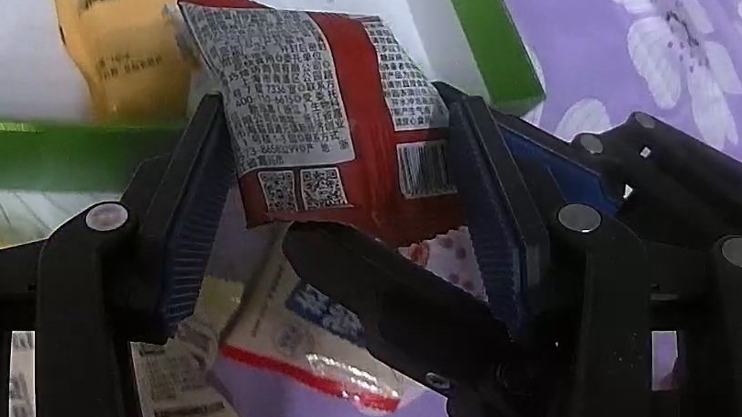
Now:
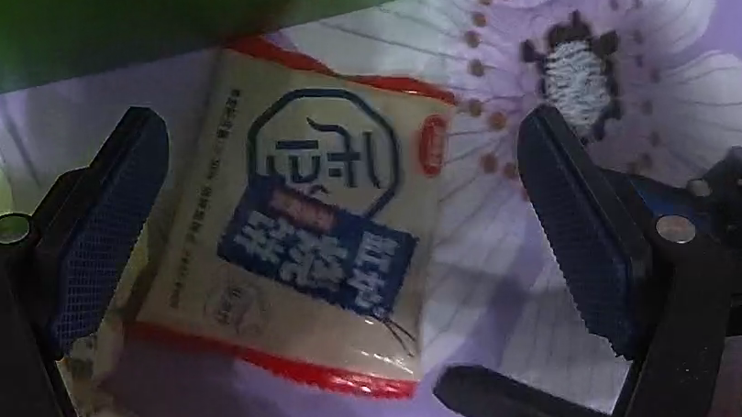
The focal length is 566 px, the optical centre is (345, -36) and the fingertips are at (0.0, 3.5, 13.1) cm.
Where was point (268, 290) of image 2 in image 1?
[314, 331]
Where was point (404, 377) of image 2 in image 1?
[390, 396]
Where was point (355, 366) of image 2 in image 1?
[358, 384]
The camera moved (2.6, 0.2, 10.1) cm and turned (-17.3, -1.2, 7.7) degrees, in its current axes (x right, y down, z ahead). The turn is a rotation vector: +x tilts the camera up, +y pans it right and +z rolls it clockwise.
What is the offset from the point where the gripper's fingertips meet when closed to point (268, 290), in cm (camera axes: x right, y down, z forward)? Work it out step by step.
In image 1: (314, 331)
Lens distortion: too large to triangulate
Depth by eye ≈ 12.1 cm
Right of the camera ≈ -1.9 cm
Down from the camera ≈ 8.0 cm
From the fingertips = (right, down, depth) - fingertips = (-1.9, 8.0, 12.1) - (0.0, 3.5, 13.1) = (-1.9, 4.5, -1.0) cm
Between the fingers? no
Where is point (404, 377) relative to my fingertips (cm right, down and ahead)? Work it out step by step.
In image 1: (390, 396)
Lens distortion: too large to triangulate
Depth by eye ≈ 11.4 cm
Right of the camera ≈ 1.5 cm
Down from the camera ≈ 10.4 cm
From the fingertips = (right, down, depth) - fingertips = (1.5, 10.4, 11.4) - (0.0, 3.5, 13.1) = (1.5, 6.9, -1.7) cm
Between the fingers? no
